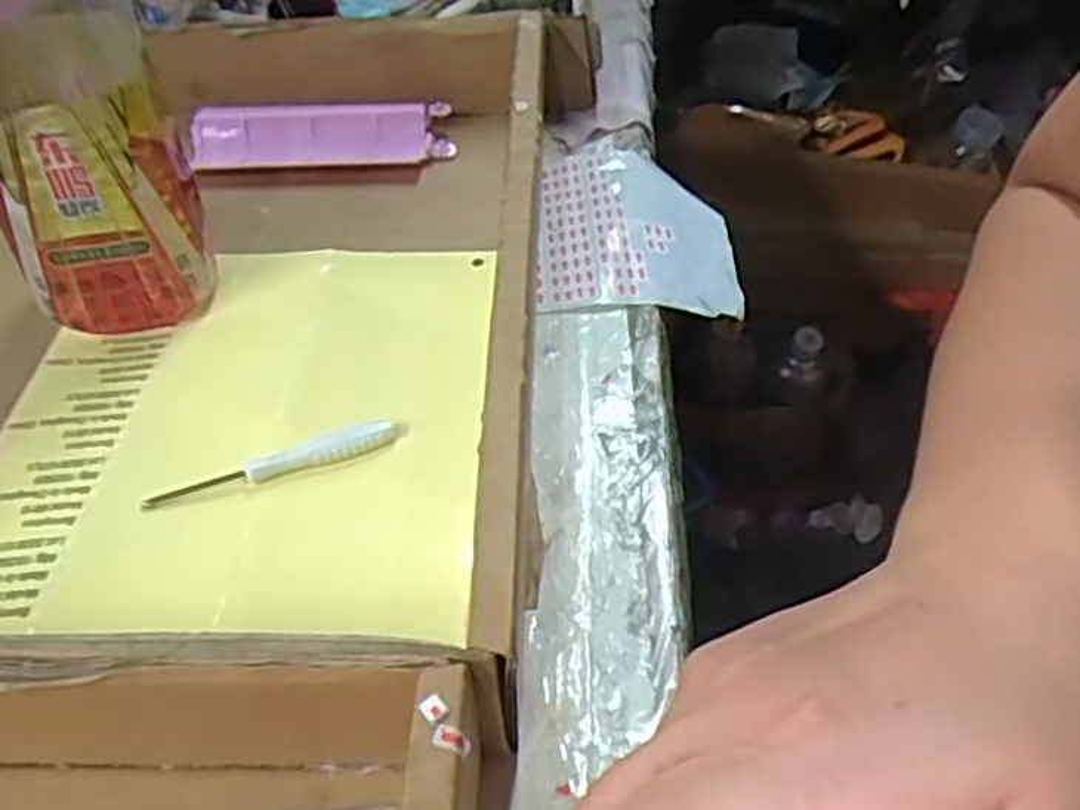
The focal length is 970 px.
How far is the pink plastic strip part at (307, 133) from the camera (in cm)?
47.0
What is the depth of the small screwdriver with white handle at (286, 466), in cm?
32.7
